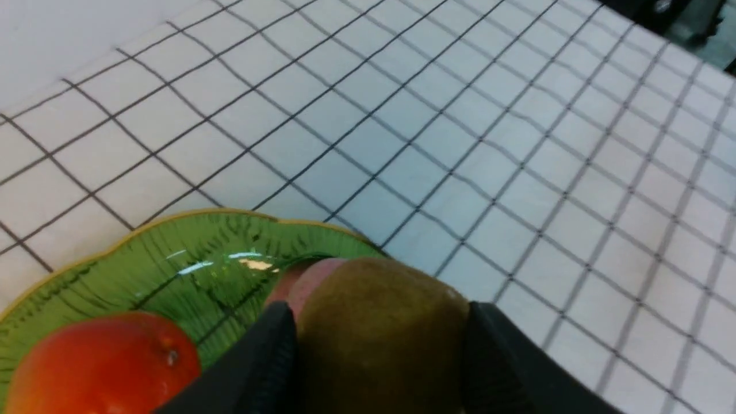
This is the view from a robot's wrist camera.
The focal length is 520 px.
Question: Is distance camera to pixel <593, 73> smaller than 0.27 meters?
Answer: No

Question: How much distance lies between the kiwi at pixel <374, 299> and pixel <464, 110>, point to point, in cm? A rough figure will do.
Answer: Roughly 37 centimeters

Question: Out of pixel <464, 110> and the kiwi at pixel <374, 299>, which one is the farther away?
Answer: Pixel <464, 110>

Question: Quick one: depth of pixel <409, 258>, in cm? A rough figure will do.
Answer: Roughly 36 centimeters

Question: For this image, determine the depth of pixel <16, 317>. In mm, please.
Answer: Roughly 271 millimeters

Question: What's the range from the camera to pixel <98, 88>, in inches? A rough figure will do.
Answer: Roughly 15 inches

